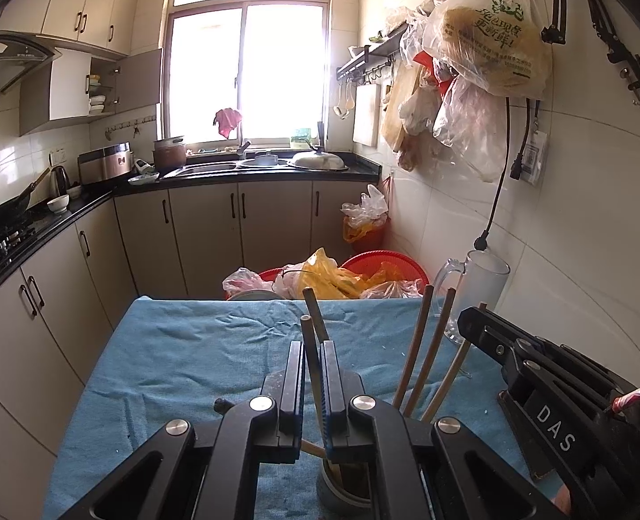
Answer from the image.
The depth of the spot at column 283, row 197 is fifty-three inches.
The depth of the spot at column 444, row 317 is seven inches.
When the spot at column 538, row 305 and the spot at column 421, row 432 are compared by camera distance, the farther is the spot at column 538, row 305.
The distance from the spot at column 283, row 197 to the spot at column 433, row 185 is twenty-nine inches.
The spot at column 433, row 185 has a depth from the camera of thirty-four inches.
